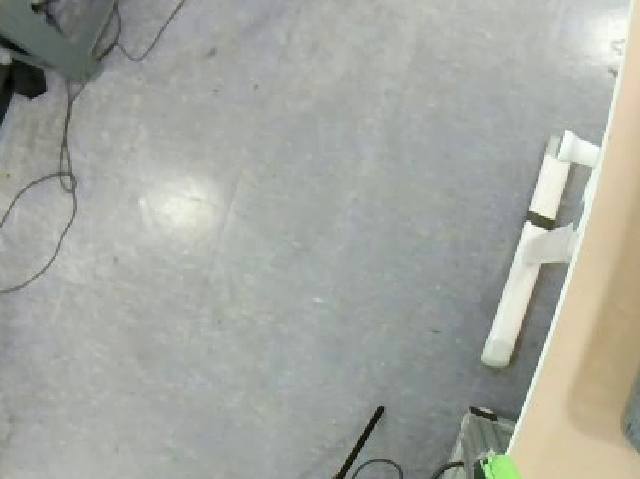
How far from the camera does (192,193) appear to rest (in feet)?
4.72

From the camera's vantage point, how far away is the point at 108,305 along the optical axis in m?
1.47

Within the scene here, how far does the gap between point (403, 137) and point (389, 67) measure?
0.17m

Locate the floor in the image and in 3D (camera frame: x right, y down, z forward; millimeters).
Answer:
(284, 195), at (-81, -101, 1398)

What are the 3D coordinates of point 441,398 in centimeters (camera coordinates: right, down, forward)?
(26.9, 34.7, 131.4)

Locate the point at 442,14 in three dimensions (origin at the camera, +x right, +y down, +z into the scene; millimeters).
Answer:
(282, -524, 1349)

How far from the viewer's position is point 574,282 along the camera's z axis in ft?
1.49

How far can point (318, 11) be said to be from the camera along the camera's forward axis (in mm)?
1403

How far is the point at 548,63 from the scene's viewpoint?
4.267 feet

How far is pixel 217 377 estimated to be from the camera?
1.41 m

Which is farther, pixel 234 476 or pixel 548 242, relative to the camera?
pixel 234 476

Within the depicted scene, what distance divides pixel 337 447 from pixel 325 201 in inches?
22.00

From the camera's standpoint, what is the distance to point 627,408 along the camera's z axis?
43.4 centimetres

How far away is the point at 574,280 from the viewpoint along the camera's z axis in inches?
17.86

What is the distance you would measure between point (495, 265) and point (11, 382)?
51.04 inches

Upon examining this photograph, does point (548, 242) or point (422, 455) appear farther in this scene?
point (422, 455)

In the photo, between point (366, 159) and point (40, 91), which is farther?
point (40, 91)

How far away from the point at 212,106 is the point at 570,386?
3.845ft
